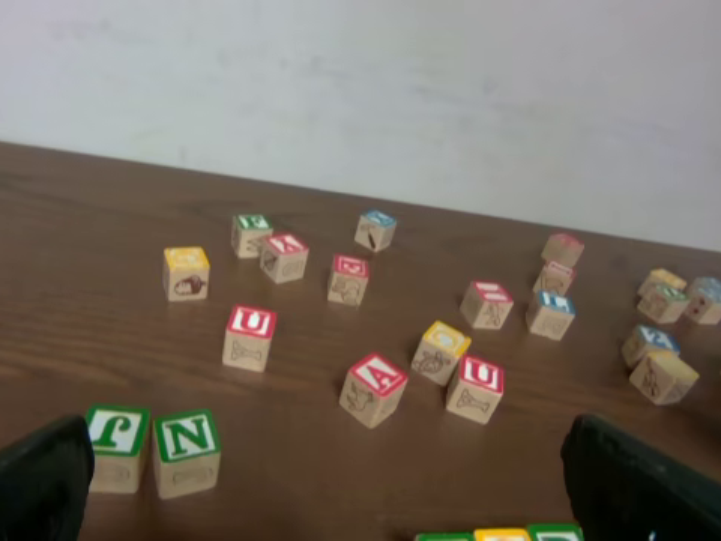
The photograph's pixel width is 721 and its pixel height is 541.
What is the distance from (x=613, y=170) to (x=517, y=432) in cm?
47.1

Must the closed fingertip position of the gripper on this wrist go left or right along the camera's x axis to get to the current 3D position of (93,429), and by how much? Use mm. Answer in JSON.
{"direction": "left", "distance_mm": 122}

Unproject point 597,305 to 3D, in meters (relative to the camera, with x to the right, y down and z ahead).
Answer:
(0.249, 0.037, 0.536)

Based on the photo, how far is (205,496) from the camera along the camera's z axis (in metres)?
0.247

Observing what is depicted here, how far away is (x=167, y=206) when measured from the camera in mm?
491

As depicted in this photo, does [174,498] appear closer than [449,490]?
Yes

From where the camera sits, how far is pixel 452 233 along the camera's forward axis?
0.602 meters

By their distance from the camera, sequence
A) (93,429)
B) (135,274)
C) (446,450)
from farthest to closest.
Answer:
(135,274)
(446,450)
(93,429)

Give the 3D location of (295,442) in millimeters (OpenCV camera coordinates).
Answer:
(-40, 103, 290)

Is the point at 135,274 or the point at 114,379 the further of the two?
the point at 135,274

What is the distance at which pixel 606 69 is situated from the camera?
60.1 centimetres

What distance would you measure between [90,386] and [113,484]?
0.249 ft

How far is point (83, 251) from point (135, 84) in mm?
229

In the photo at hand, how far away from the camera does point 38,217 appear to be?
41.8 centimetres

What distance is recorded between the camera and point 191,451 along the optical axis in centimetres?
23.3

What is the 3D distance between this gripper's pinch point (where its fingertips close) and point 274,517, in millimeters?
183

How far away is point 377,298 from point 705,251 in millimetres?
602

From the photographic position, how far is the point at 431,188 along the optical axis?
25.43 inches

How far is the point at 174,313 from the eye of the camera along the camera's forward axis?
1.170 feet

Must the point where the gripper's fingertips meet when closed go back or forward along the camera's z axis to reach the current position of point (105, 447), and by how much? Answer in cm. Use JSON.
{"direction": "forward", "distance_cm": 12.7}

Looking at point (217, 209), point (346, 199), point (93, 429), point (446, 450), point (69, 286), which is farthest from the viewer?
point (346, 199)

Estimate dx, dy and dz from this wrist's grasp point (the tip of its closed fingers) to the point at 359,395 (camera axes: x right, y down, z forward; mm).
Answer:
(7, 45, 213)

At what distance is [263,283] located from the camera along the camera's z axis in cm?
41.9

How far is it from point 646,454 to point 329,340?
0.308 m

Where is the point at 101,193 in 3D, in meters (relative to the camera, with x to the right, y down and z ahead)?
(-0.267, -0.080, 0.482)

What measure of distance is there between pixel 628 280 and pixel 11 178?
69.6 centimetres

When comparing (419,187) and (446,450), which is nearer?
(446,450)
